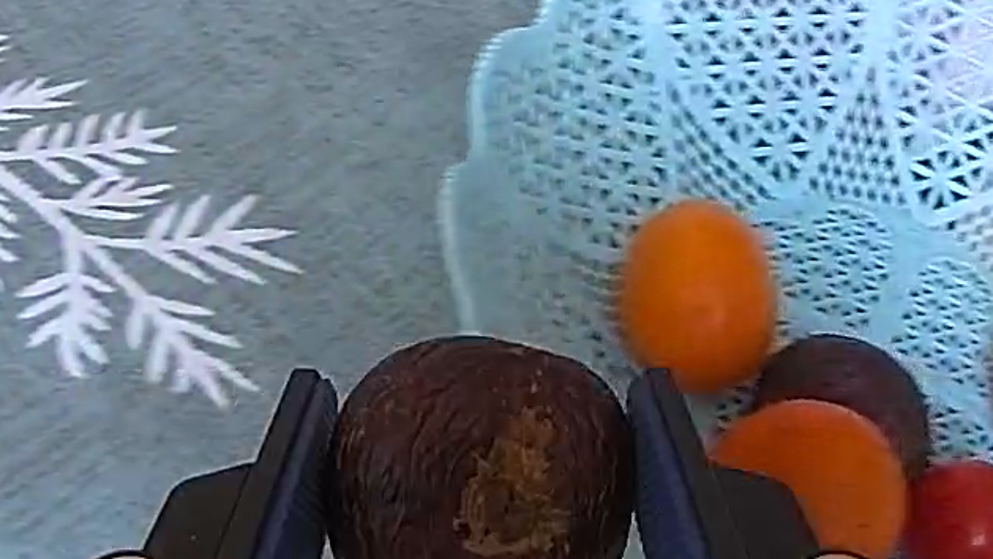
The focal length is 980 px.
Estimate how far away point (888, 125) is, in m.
0.267
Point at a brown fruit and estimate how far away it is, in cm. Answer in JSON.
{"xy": [477, 483], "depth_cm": 10.1}
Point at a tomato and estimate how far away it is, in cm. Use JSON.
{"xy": [968, 512], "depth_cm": 16.9}
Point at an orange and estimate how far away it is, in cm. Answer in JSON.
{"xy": [696, 299], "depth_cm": 20.0}
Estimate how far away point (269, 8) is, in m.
0.286
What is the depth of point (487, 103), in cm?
20.8
